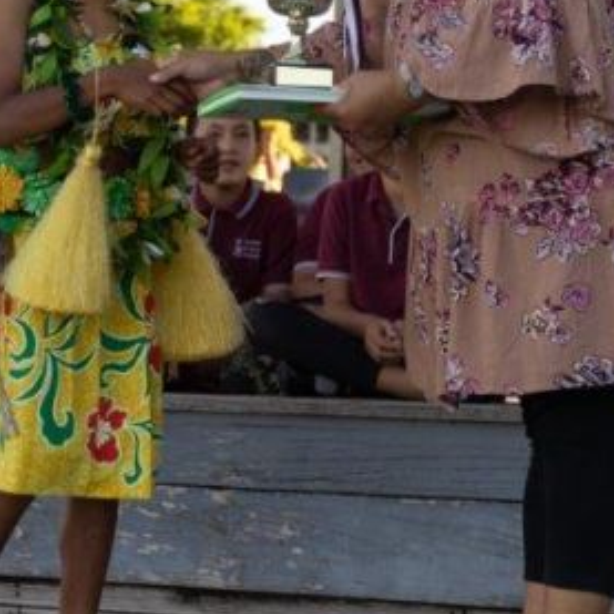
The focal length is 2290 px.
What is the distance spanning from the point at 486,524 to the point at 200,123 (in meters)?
1.85

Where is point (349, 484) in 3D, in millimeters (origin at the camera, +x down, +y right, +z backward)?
(359, 85, -4656)

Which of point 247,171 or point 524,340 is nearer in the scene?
point 524,340

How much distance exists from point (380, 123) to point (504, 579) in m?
1.37

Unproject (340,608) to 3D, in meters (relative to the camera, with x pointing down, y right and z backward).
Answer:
(0.61, 0.07, -4.67)

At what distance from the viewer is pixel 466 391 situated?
3432 millimetres

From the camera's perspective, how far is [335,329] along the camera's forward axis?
509cm

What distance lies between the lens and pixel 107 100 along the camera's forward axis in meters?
3.92

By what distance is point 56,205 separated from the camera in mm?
3828

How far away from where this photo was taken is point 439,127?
3520 millimetres

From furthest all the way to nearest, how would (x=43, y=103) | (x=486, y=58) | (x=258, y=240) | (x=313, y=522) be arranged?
(x=258, y=240) → (x=313, y=522) → (x=43, y=103) → (x=486, y=58)

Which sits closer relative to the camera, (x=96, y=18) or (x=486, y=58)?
(x=486, y=58)

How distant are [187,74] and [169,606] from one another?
4.92ft

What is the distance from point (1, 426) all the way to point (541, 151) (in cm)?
114

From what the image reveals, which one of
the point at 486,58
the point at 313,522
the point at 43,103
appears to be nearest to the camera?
the point at 486,58

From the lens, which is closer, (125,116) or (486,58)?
(486,58)

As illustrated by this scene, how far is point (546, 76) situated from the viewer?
127 inches

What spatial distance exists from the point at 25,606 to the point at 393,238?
1.18 metres

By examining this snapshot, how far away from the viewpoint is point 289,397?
188 inches

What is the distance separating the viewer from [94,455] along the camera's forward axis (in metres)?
3.95

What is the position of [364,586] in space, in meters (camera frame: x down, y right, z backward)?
(0.56, 0.12, -4.62)

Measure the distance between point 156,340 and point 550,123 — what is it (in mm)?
1031

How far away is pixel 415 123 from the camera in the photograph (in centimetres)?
355
